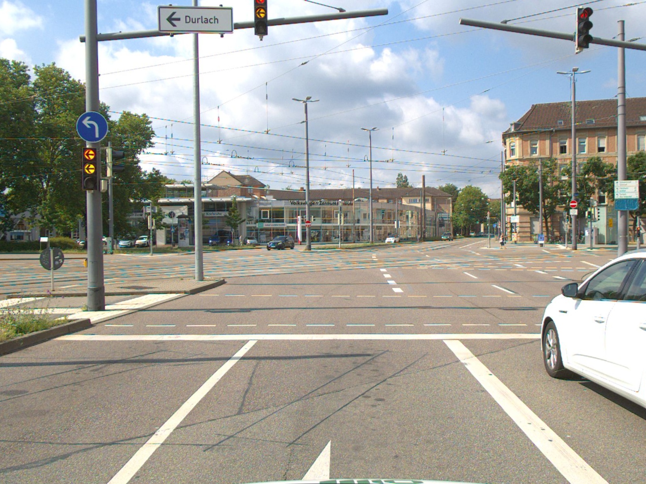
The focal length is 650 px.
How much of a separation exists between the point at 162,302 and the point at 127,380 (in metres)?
8.27

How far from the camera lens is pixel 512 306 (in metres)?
14.8

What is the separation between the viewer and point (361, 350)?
8902mm

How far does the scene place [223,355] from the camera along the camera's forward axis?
848cm

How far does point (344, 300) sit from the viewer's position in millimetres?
16136

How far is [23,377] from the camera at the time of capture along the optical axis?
23.2 feet

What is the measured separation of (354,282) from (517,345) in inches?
515

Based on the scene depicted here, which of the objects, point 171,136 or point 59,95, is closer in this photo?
point 171,136

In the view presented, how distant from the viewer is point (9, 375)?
723 centimetres

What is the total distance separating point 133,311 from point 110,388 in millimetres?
6966

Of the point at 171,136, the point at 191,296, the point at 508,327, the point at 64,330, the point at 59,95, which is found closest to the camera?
the point at 64,330

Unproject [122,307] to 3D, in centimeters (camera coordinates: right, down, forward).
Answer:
(-428, 133, 1409)

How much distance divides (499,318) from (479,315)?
20.3 inches

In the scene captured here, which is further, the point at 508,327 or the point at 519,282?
the point at 519,282

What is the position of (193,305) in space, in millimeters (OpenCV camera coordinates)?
(-2914, 1358, 14747)

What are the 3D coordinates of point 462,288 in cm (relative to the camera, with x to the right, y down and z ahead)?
(430, 137, 2011)

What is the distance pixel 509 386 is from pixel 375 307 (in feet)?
25.0

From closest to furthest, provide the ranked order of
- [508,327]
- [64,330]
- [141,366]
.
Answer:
[141,366], [64,330], [508,327]

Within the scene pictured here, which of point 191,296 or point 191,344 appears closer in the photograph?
point 191,344

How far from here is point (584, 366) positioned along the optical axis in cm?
656

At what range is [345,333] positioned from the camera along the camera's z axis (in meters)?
10.6

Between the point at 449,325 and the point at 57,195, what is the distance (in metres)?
68.1

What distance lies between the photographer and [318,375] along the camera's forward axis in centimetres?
741
